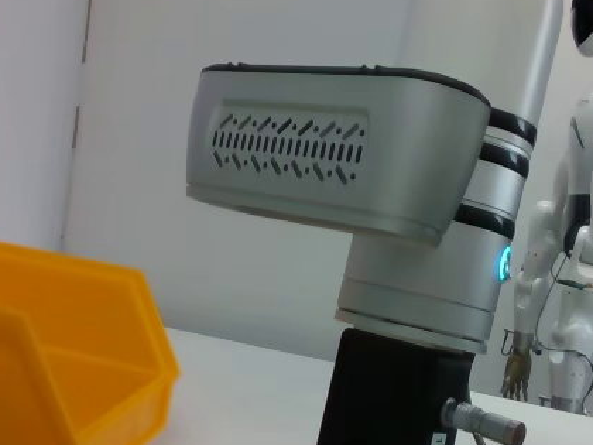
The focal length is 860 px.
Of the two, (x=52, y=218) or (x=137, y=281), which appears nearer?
(x=137, y=281)

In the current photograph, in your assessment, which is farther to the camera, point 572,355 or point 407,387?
point 572,355

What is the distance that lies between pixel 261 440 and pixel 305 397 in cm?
11.0

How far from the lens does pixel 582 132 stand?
6.580 ft

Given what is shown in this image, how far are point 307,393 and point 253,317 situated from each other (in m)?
0.173

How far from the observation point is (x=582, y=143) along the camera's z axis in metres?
2.007

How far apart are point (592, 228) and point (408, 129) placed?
5.469 ft

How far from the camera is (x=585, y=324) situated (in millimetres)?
1809

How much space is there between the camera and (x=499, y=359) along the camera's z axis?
8.206ft

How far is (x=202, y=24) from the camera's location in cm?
87.0

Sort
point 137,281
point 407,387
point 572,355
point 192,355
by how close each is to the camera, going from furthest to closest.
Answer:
point 572,355 > point 192,355 > point 137,281 > point 407,387

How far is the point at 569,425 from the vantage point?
74.8cm

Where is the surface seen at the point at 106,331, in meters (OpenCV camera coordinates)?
(-0.119, 0.069, 0.542)

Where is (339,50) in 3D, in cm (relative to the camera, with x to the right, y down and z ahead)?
(4.2, -16.7, 84.4)

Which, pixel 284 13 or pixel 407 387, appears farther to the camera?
pixel 284 13

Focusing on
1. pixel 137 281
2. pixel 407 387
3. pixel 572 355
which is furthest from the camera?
pixel 572 355

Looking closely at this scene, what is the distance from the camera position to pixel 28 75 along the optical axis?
31.24 inches

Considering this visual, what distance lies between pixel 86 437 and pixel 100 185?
0.514m

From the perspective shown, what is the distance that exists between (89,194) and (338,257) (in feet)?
0.886

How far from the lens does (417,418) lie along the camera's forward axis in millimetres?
295

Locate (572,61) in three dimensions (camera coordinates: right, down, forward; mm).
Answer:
(771, -449, 2430)

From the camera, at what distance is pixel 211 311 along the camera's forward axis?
35.11 inches

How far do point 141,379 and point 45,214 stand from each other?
38.7 centimetres
